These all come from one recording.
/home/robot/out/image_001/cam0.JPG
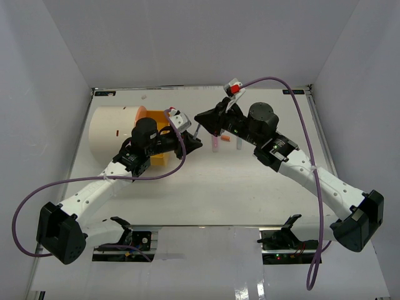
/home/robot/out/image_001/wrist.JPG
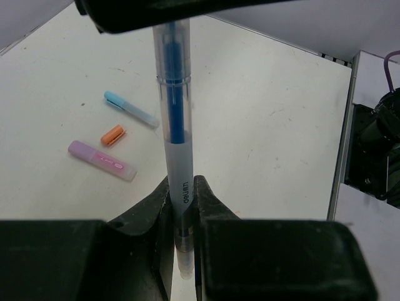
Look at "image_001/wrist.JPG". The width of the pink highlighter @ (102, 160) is 25 mm.
